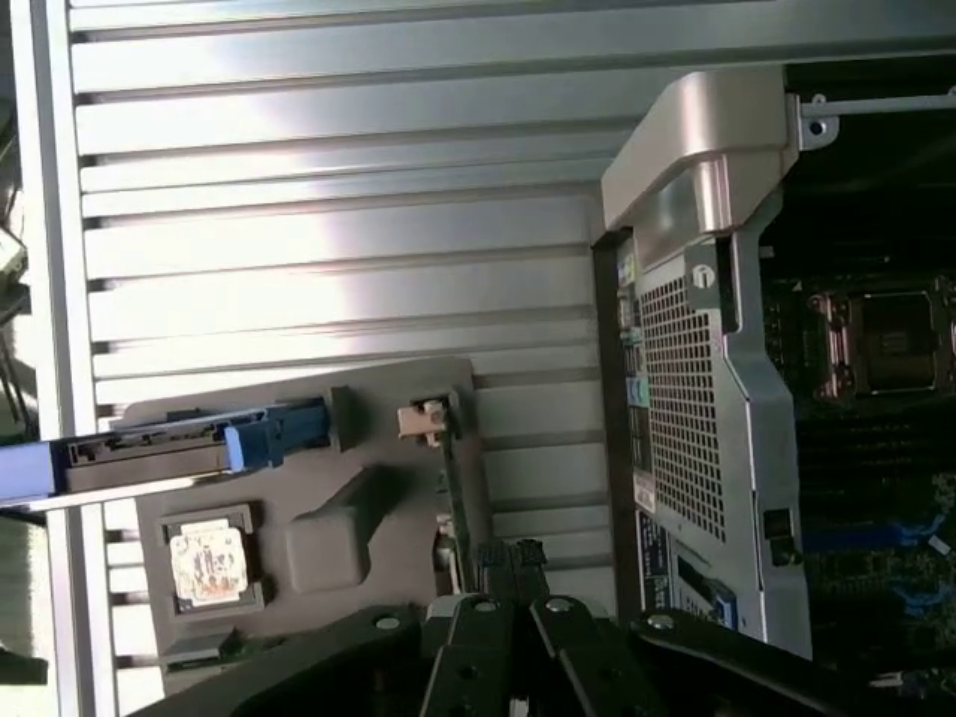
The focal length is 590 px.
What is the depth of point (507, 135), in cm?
37.2
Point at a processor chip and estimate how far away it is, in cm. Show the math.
Location: (206, 556)
Endpoints: (203, 522), (213, 604)
Size in pixels = √((213 − 203)² + (604 − 522)²) = 83 px
Physical size ≈ 4.9 cm
Distance = focal length × physical size ÷ size in pixels = 590 × 4.9 ÷ 83 = 34.8 cm
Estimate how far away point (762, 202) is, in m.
0.212
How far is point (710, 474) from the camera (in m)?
0.241
